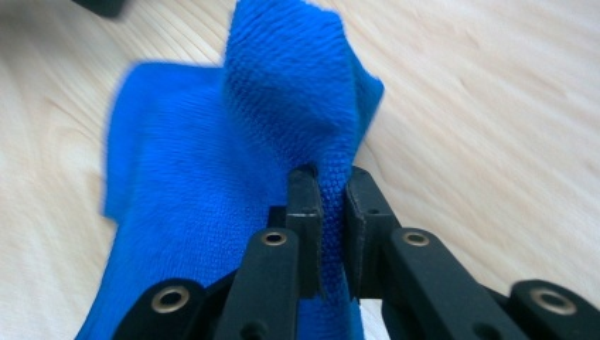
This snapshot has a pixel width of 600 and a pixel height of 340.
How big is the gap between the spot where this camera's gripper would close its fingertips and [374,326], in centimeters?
6.7

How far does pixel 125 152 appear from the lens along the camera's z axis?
170mm

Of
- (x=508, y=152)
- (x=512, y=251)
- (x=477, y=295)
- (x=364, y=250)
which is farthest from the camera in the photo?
(x=508, y=152)

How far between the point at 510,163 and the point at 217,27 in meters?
0.23

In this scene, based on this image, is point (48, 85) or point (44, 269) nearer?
point (44, 269)

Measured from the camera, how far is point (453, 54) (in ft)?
0.79

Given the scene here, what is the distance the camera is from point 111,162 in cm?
16.9

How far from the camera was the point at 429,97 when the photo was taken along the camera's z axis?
0.696ft

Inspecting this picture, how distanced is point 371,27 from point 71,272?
259 mm

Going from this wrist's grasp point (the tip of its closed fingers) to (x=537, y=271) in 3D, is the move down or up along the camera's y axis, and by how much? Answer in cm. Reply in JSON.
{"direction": "down", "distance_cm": 4.3}

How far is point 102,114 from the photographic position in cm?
18.9

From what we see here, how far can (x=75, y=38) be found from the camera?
22.6 cm

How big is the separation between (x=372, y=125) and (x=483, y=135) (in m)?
0.07

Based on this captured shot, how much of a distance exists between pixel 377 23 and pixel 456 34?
2.62 inches

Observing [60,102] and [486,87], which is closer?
[60,102]

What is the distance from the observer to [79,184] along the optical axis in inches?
6.38

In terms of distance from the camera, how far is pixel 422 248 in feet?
0.21

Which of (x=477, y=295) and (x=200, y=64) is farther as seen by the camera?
(x=200, y=64)

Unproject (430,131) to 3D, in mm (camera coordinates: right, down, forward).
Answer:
(84, -25, 195)

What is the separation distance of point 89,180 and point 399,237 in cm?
16.5

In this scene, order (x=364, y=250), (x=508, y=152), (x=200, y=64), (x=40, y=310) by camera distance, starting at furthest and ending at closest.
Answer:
(x=200, y=64), (x=508, y=152), (x=40, y=310), (x=364, y=250)

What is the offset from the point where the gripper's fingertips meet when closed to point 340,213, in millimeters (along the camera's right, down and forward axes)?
(3, 6, -23)

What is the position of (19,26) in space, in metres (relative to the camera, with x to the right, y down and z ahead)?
(-0.210, -0.108, 0.230)

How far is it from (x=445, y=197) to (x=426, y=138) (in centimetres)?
4.2

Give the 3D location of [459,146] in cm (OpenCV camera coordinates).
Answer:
(9.9, -1.4, 19.0)

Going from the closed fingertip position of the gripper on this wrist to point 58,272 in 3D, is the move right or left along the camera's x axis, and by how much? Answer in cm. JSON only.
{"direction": "left", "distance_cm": 11.8}

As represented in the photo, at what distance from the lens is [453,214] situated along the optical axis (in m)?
0.16
